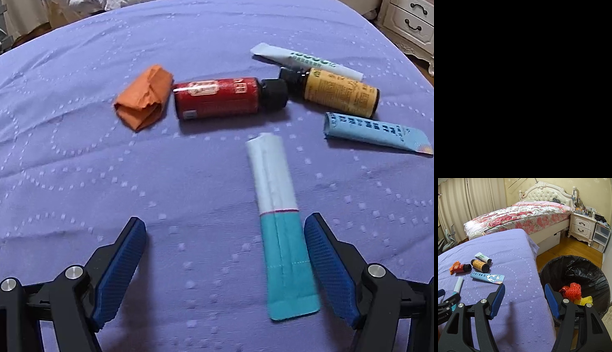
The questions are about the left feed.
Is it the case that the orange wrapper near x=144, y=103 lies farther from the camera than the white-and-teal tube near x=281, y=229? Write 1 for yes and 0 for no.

1

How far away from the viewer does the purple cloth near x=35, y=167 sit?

Roughly 14.8 centimeters

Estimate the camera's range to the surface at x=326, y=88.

Roughly 14.7 centimeters

